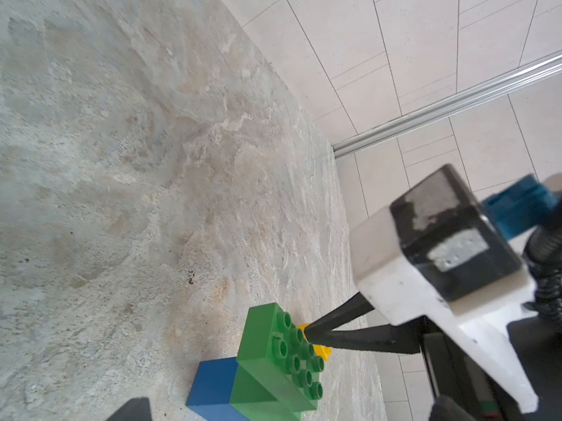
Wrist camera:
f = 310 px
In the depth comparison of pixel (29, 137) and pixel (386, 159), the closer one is pixel (29, 137).
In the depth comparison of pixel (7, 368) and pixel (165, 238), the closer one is pixel (7, 368).
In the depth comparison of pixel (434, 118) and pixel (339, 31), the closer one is pixel (339, 31).
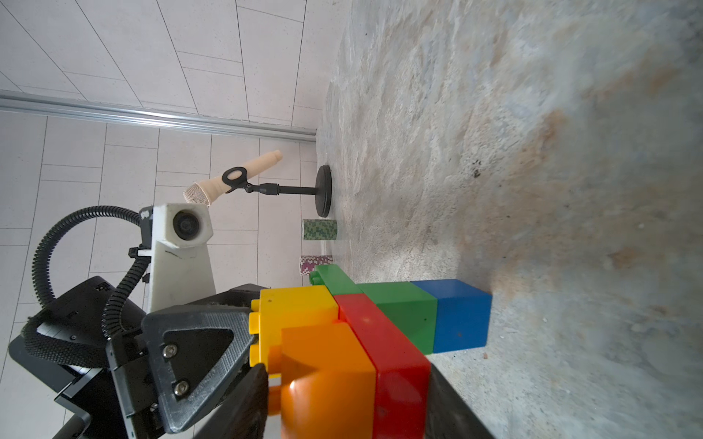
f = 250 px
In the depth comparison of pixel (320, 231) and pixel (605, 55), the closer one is pixel (605, 55).
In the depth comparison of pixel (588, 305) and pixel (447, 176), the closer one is pixel (588, 305).
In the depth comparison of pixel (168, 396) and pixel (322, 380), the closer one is pixel (322, 380).
